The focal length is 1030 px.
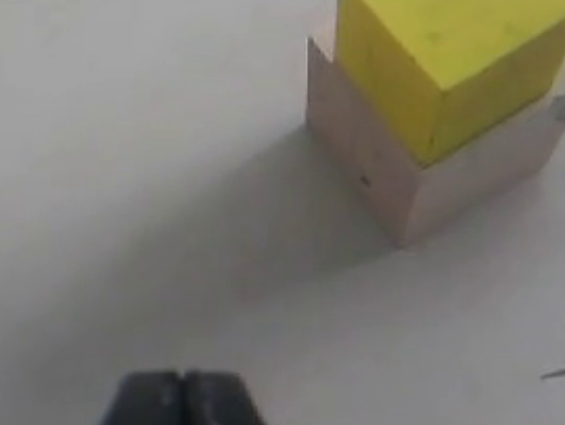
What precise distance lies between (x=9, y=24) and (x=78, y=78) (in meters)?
0.051

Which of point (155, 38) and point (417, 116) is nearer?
point (417, 116)

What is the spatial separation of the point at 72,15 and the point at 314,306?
0.196 metres

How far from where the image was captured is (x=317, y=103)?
46.5 centimetres

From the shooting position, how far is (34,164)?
0.485m

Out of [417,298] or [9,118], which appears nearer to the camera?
[417,298]

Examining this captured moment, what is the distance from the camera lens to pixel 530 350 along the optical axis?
45.3 cm

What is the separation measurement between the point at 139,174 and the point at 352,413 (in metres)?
0.147

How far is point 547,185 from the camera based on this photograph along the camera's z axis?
482 millimetres

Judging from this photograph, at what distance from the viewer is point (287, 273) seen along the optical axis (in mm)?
465

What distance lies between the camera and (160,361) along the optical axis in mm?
449

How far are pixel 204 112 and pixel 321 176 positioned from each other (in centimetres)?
6.6

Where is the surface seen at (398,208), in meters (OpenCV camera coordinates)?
(0.049, -0.002, 0.444)

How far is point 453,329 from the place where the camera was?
0.456m

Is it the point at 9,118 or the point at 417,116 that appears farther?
the point at 9,118

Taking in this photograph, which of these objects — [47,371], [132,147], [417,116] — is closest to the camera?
[417,116]

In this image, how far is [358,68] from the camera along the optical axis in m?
0.398

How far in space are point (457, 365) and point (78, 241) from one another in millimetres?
176

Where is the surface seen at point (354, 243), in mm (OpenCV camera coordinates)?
(32, 14, 471)

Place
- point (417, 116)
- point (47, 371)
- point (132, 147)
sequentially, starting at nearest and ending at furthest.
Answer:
point (417, 116)
point (47, 371)
point (132, 147)

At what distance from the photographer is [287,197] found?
0.479 meters

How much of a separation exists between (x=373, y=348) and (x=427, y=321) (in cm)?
2.7

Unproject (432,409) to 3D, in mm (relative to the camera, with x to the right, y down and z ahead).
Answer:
(62, 82, 443)
